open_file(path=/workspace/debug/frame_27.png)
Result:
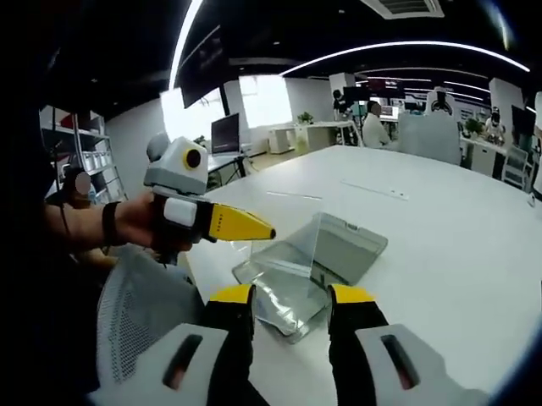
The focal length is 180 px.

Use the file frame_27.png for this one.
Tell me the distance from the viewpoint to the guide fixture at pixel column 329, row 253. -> 0.31 m
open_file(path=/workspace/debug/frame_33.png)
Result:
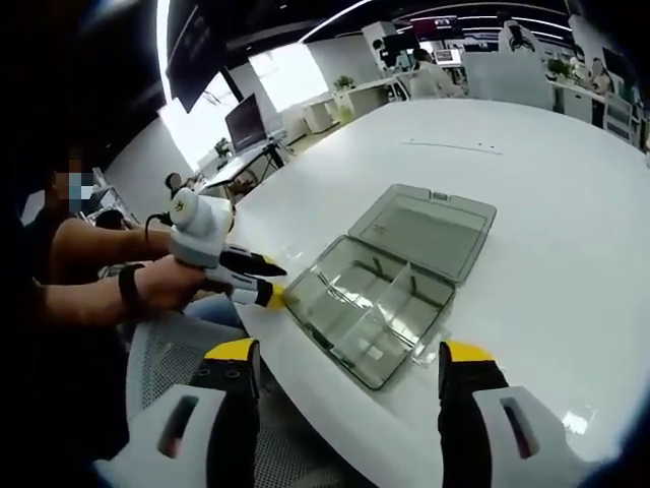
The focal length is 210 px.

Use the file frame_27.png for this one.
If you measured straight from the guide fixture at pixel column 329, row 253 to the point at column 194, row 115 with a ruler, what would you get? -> 4.31 m
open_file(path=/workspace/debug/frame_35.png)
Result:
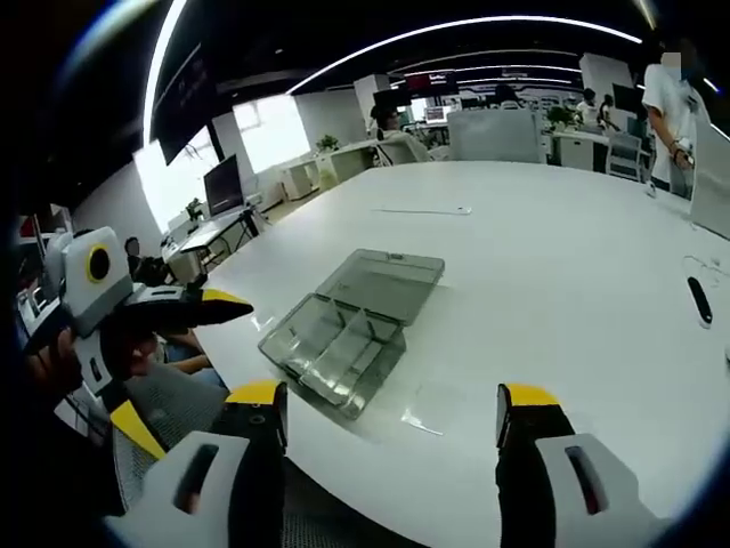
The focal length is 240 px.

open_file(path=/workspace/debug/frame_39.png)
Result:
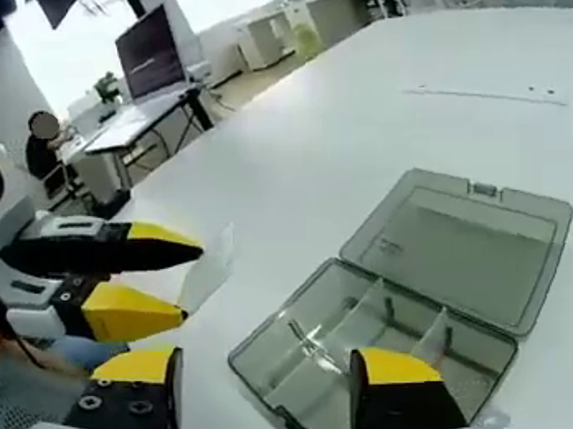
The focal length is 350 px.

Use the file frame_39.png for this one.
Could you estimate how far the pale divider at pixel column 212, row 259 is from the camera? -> 0.18 m
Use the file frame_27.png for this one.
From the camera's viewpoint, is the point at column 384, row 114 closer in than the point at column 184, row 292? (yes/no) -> no
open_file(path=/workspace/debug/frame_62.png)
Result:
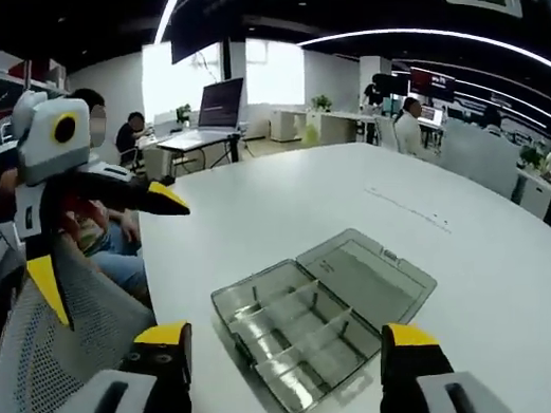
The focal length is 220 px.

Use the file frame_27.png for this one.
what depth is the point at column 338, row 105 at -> 3.87 m
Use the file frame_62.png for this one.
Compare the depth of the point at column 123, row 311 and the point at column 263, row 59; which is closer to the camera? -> the point at column 123, row 311
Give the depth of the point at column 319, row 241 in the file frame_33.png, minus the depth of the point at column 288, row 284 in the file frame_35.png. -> -0.11 m
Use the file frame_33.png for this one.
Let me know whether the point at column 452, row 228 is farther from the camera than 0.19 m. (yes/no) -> yes
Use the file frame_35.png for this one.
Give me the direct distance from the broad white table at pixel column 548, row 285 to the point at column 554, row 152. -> 2.86 m
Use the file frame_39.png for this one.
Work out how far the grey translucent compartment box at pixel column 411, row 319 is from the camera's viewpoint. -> 0.23 m
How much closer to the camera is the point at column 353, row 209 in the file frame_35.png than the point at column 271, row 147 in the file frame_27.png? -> 3.89 m
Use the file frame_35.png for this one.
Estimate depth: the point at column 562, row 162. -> 1.86 m
